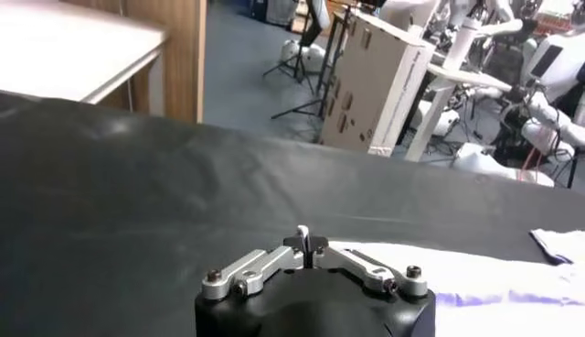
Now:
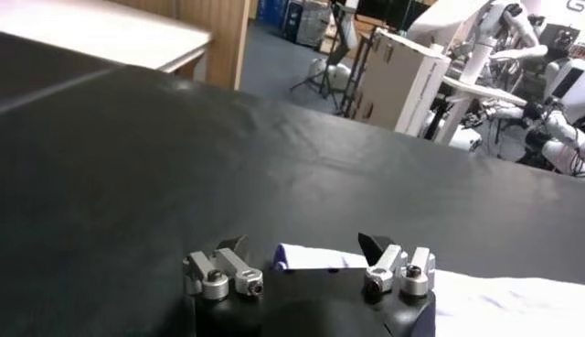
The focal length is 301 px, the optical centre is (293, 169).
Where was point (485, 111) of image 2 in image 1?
[465, 92]
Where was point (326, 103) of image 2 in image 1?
[302, 88]
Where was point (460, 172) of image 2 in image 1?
[471, 211]
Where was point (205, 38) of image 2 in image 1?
[157, 38]
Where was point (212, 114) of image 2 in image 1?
[158, 171]
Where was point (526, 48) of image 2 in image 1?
[501, 23]
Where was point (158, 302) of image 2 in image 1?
out of view
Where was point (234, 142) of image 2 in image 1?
[188, 219]
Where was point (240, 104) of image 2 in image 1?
[198, 147]
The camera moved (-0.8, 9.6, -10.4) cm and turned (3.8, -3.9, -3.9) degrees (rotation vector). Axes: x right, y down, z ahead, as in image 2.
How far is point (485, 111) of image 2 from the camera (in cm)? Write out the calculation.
Same point in image 1: (465, 92)
Lens distortion: small
Without the rotation = (465, 92) rotated by (-3.8, 3.9, 3.9) degrees = (495, 123)
Disparity in y = 123 - 111 = 12 px
Pixels from centre = 123 - 169 = -46 px
Depth = (focal length * move down - pixels from centre * move ahead) / disparity = (301 * 9.6 - (-46) * (-10.4)) / 12 = (2889.6 - 478.4) / 12 = 2411.2 / 12 = 200.9 cm
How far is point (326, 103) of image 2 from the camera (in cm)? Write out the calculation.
Same point in image 1: (302, 88)
Lens distortion: small
Without the rotation = (302, 88) rotated by (-3.8, 3.9, 3.9) degrees = (327, 110)
Disparity in y = 110 - 103 = 7 px, too small to triangulate
Estimated depth ~ 321.2 cm
